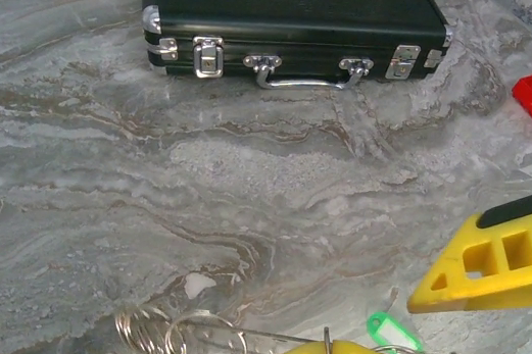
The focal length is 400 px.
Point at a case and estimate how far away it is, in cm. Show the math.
Pixel: (288, 28)
Endpoints: (144, 29), (451, 29)
Apparent size = 451 - 144 = 307 px
Real size: about 29.2 cm
Depth = focal length * real size / apparent size = 400 * 29.2 / 307 = 38.0 cm
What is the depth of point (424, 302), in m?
0.134
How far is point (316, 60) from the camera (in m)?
0.390
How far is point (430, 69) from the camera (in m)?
0.436
